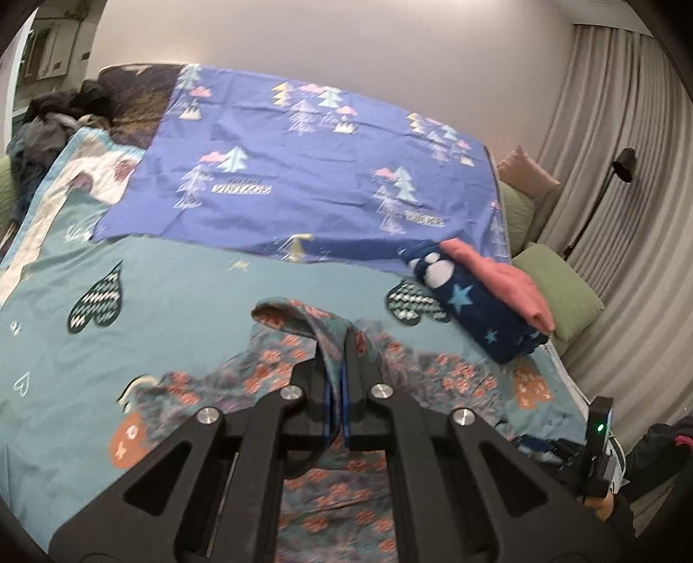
The depth at the spot at (416, 117) is 1047 mm.
The difference in camera distance, the spot at (524, 202) minus the purple sheet located at (303, 173), is 380 mm.
The camera sees the spot at (487, 69) at a depth of 923 mm.
